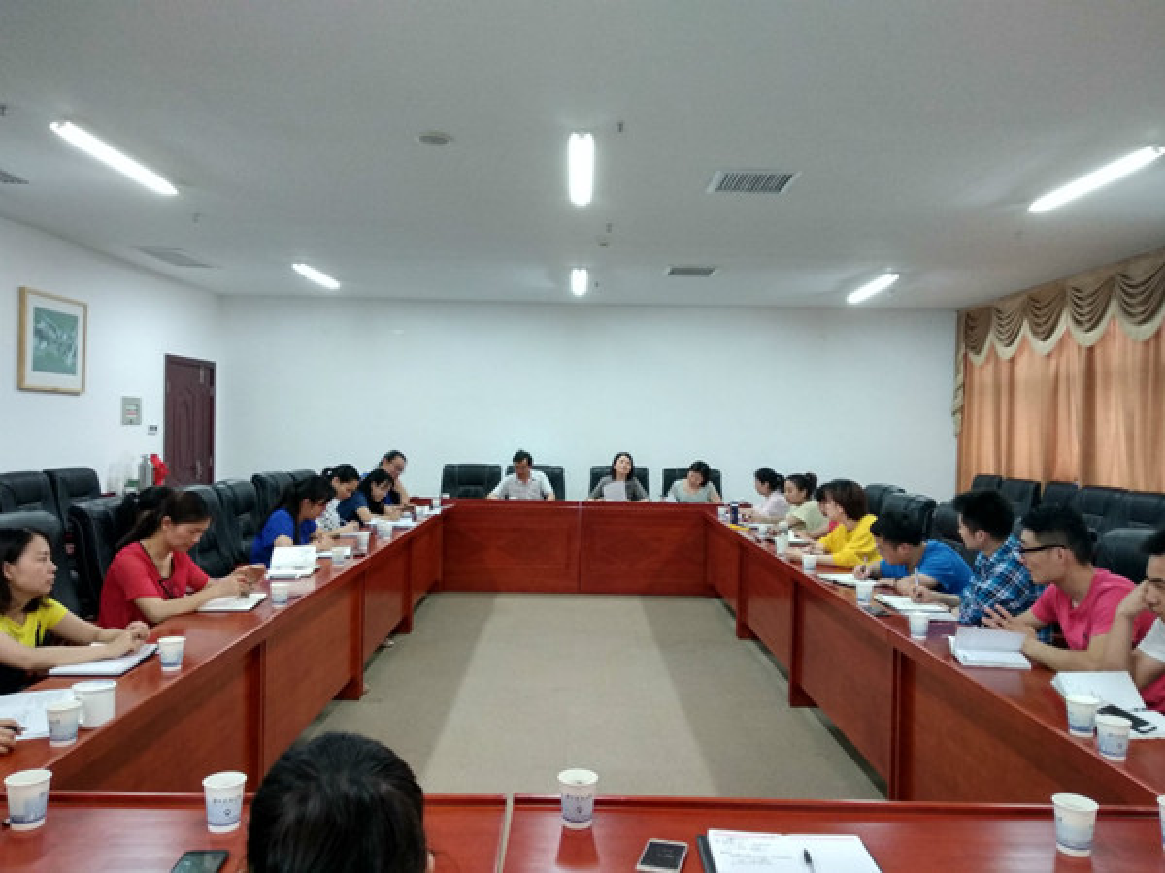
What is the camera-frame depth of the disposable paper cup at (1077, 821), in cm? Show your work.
Opposite edges: (1074, 793), (1074, 857)
Real size parallel to the image plane ≈ 10.9 cm
Size in the image = 857 − 793 = 64 px
Focal length ≈ 870 px
Depth = focal length × real size / size in the image = 870 × 10.9 / 64 = 148.2 cm
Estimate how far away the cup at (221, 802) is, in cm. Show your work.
Opposite edges: (224, 771), (224, 834)
Real size parallel to the image plane ≈ 11.2 cm
Size in the image = 834 − 771 = 63 px
Depth = focal length × real size / size in the image = 870 × 11.2 / 63 = 154.7 cm
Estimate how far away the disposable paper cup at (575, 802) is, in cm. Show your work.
Opposite edges: (578, 768), (578, 829)
Real size parallel to the image plane ≈ 10.9 cm
Size in the image = 829 − 768 = 61 px
Depth = focal length × real size / size in the image = 870 × 10.9 / 61 = 155.5 cm
